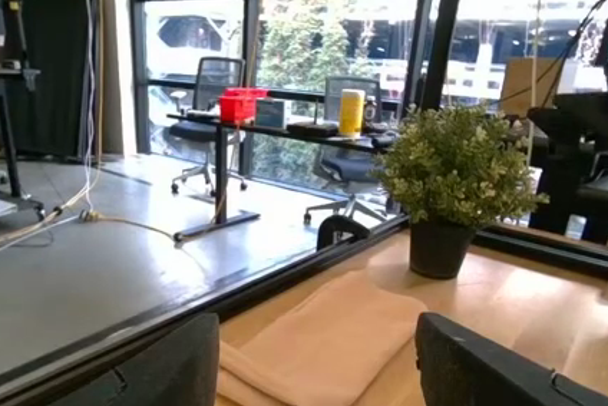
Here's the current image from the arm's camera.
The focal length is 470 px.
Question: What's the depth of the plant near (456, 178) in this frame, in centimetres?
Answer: 53.0 cm.

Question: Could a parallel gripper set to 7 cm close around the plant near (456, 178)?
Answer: Nope.

